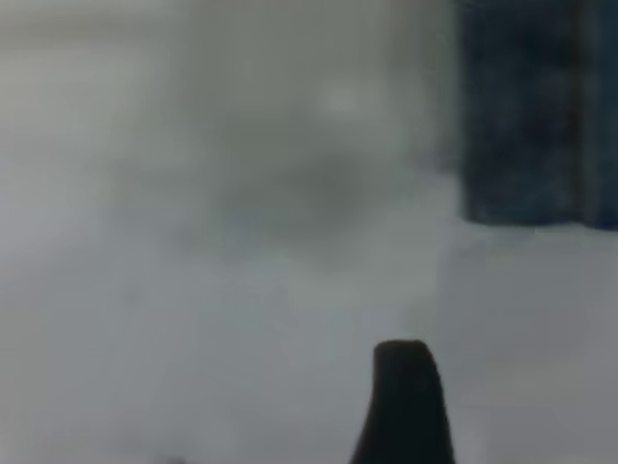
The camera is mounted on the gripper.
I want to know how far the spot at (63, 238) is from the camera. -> 156 millimetres
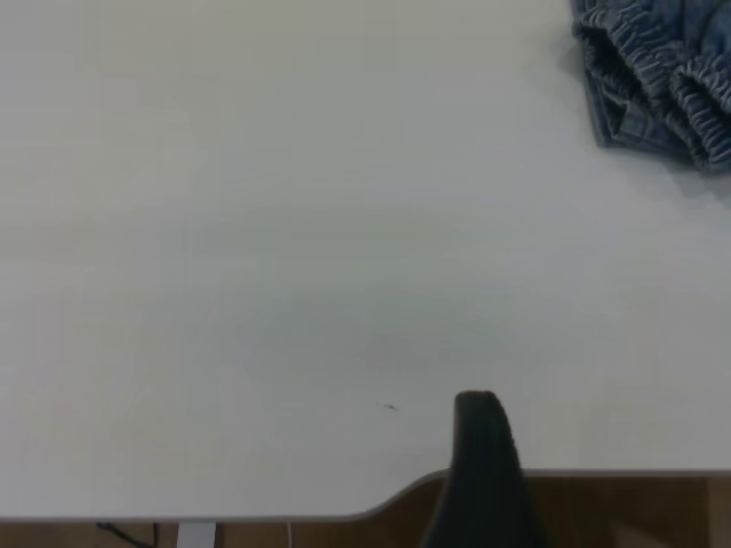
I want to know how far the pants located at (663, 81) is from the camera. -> 492 millimetres
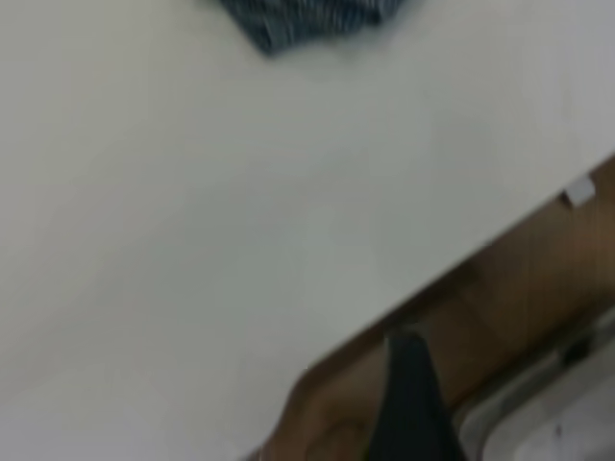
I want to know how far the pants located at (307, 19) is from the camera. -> 482 millimetres
